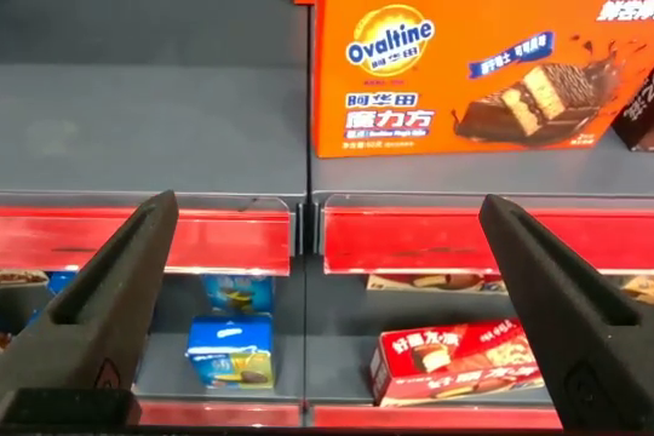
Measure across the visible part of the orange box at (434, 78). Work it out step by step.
Actual size: about 17.4 cm
Edge pixels: (314, 78), (643, 78)
Size in pixels = 643 - 314 = 329 px
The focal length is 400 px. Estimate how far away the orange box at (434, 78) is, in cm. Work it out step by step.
Depth = focal length * actual size / size in pixels = 400 * 17.4 / 329 = 21.2 cm
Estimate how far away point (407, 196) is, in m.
0.221
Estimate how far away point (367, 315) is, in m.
0.620
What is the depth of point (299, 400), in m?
0.548
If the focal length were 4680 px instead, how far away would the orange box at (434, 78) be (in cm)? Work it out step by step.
Depth = focal length * actual size / size in pixels = 4680 * 17.4 / 329 = 247.5 cm
